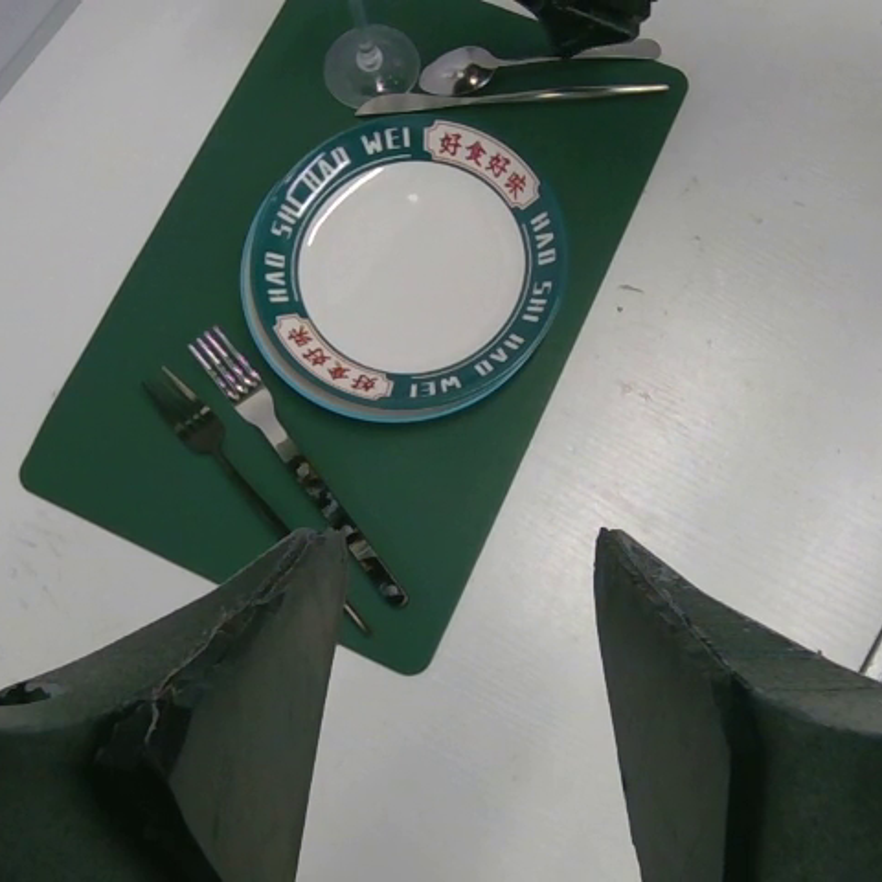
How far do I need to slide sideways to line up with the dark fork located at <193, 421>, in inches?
6.8 in left
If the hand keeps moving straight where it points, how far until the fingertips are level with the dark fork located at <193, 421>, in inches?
~11.1 in
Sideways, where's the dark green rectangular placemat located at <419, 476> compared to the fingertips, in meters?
0.024 m left
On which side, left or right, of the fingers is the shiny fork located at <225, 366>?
left
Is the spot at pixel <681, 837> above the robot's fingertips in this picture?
no
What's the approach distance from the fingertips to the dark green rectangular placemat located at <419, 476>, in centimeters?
~24.5 cm
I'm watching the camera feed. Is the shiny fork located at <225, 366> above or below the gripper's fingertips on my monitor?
above
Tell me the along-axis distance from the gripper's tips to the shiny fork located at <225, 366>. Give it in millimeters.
~314 mm
